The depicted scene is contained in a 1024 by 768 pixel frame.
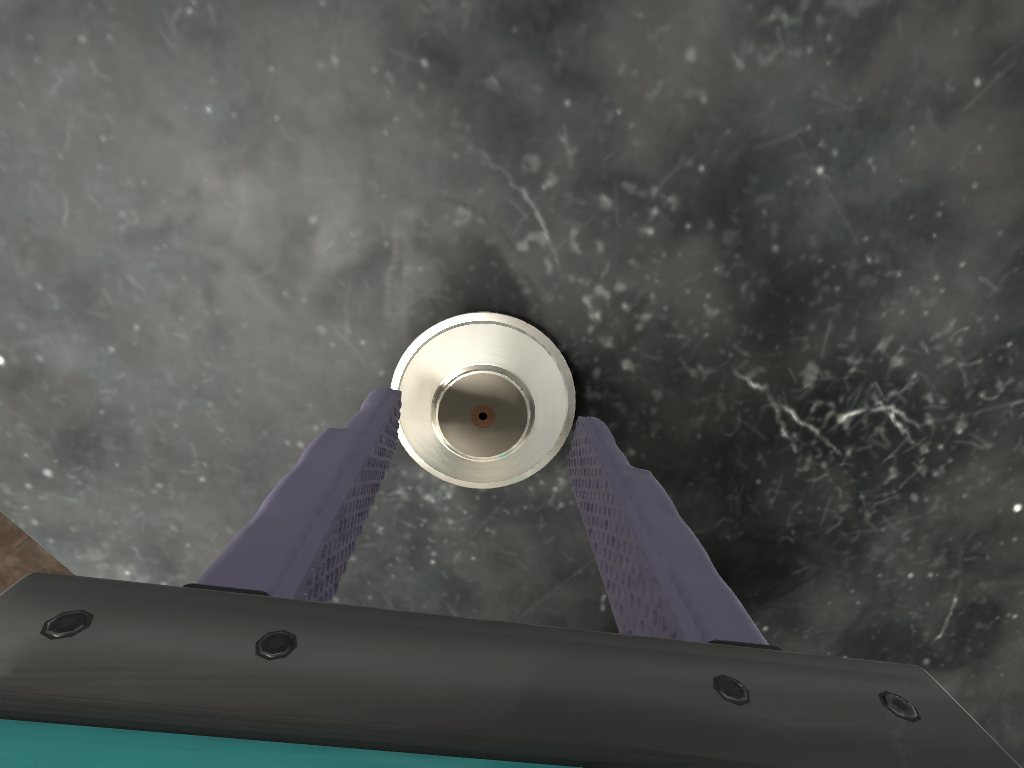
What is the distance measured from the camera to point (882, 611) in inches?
11.47

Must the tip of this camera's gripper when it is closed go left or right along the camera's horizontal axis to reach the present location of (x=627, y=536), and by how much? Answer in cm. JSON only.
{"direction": "right", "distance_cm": 3.8}

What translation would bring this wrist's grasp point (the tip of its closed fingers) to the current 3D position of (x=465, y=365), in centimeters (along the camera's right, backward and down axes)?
(-1.0, -1.4, -2.6)

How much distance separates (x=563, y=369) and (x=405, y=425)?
7.5 cm

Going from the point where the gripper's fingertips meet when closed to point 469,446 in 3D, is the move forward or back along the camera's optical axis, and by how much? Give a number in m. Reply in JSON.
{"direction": "forward", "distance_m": 0.021}

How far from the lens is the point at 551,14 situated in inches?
8.01

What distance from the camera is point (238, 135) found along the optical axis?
0.691 feet

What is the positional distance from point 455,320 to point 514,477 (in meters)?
0.079

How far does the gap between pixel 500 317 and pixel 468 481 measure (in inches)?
3.07

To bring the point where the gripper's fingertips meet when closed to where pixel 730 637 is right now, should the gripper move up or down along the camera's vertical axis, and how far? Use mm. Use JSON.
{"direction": "down", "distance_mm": 27}

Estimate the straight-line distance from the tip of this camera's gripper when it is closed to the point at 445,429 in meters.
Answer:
0.026

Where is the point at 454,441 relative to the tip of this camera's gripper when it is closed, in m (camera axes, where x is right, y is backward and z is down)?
(-0.015, -0.020, 0.006)

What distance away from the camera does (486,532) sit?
0.266 metres

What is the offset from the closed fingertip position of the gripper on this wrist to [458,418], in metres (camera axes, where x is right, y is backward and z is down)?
(-0.013, -0.017, -0.004)

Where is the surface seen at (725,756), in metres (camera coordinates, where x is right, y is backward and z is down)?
(0.024, -0.060, 0.042)

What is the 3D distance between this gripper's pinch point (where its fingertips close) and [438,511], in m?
0.075

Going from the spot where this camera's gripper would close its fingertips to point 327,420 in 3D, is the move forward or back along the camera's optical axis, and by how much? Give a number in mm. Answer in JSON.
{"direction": "forward", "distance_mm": 39}

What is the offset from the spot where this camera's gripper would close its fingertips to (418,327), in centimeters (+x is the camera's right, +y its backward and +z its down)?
(-3.2, -2.8, -4.4)

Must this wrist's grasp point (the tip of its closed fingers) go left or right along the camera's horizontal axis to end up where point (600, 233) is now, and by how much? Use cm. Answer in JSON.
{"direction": "right", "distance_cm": 4.8}

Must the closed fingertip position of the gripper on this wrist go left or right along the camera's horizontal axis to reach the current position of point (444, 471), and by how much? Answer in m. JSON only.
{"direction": "left", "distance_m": 0.021}
